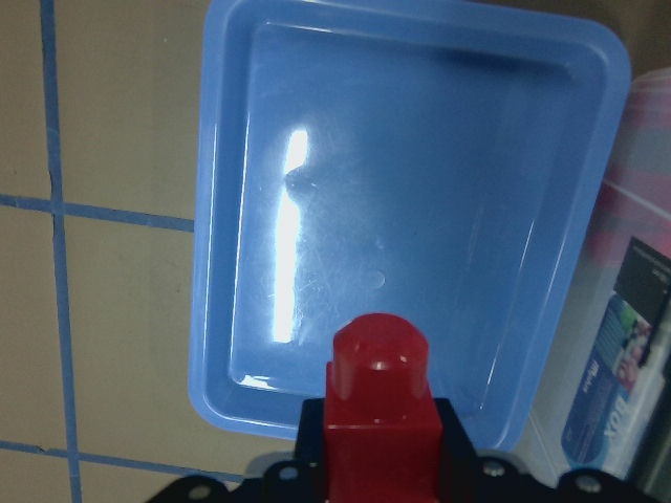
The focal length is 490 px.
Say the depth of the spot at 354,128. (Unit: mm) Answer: 330 millimetres
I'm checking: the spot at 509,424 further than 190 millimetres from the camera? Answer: yes
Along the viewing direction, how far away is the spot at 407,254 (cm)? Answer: 35.8 centimetres
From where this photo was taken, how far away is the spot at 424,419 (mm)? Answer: 131 millimetres
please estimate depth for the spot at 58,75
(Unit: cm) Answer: 33.0 centimetres
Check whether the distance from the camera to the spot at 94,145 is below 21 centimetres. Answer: no
